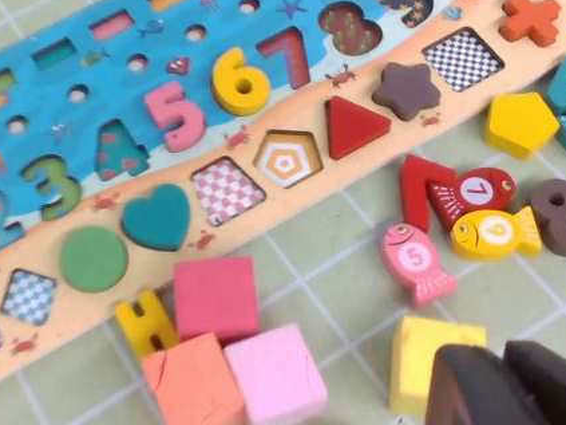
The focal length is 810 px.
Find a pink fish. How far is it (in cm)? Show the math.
Pixel: (410, 255)
Edges: (391, 228), (438, 298)
Apparent span = √((438 − 391)² + (298 − 228)²) = 84 px
Physical span ≈ 3.9 cm
Distance from the camera = focal length × physical span / apparent span = 810 × 3.9 / 84 = 37.6 cm
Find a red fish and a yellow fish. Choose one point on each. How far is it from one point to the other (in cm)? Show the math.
Red fish: at (487, 188), depth ≈ 40.2 cm
Yellow fish: at (487, 235), depth ≈ 39.0 cm
Gap across the image ≈ 2.3 cm
Depth gap = 40.2 − 39.0 = 1.2 cm
Straight-line distance = √(gap across the image² + depth gap²) = √(2.3² + 1.2²) = 2.6 cm
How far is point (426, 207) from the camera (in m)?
0.402
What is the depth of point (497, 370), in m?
0.102
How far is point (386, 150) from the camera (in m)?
0.426
